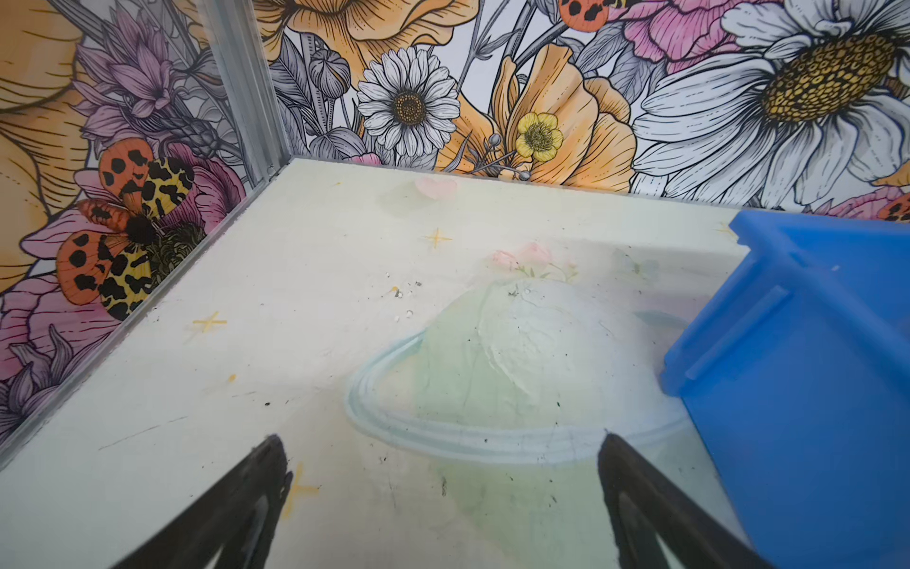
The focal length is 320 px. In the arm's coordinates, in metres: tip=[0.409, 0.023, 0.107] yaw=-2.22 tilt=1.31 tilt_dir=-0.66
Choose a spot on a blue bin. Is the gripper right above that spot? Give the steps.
Blue bin: pixel (788, 370)
Where the gripper would land: (432, 540)
Offset right in the picture ≈ 0.166 m
Offset up in the picture ≈ 0.047 m
Picture right, in the arm's axes = (cos(yaw), sin(yaw)) = (cos(-2.22), sin(-2.22)) = (-0.605, -0.797)
Picture up, in the arm's axes = (-sin(yaw), cos(yaw)) = (0.797, -0.605)
Move = offset right * picture right + offset up * picture up = 0.166 * (-0.605, -0.797) + 0.047 * (0.797, -0.605) = (-0.063, -0.161) m
New position = tip + move = (0.409, 0.023) + (-0.063, -0.161) = (0.346, -0.138) m
Length of the move = sqrt((-0.063)^2 + (-0.161)^2) = 0.173 m
Lined up (within 0.02 m)? 0.173 >= 0.02, so no
